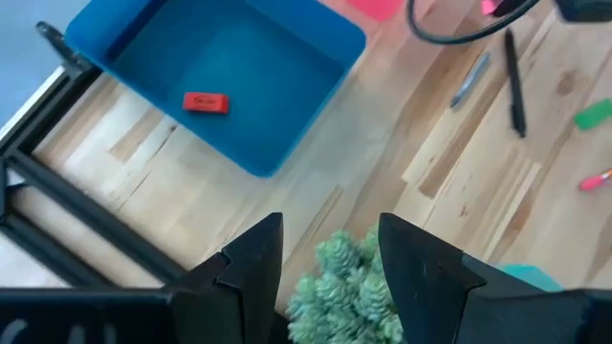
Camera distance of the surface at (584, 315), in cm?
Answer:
3.7 centimeters
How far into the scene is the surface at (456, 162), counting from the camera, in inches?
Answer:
14.4 inches
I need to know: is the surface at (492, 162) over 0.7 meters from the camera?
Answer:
no
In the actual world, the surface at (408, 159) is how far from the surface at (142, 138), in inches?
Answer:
12.2 inches
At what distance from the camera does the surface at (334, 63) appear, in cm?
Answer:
37.9 centimeters
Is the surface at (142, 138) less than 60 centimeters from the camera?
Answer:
yes
